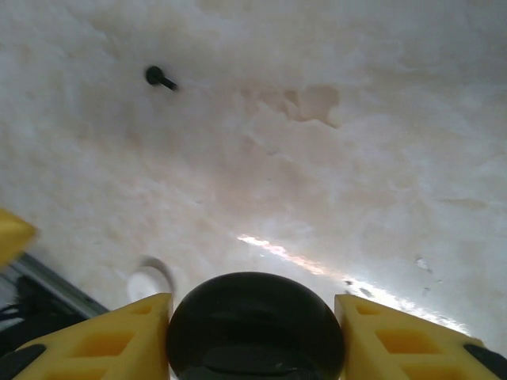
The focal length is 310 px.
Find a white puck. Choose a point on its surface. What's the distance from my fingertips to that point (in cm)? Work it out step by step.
Where the fingertips would meet: pixel (255, 311), depth ≈ 9.3 cm
White puck: pixel (148, 282), depth ≈ 30.0 cm
Ahead = object depth − fingertip depth = 30.0 − 9.3 = 20.7 cm
Right of the fingertips ≈ -10.2 cm
Down from the fingertips ≈ 5.0 cm
Distance = √(ahead² + right² + down²) = √(20.7² + (-10.2)² + 5.0²) = 23.6 cm
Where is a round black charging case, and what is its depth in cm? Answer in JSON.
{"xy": [255, 324], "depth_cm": 7.2}
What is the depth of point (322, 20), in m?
0.203
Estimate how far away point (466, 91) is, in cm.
17.4
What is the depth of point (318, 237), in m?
0.231
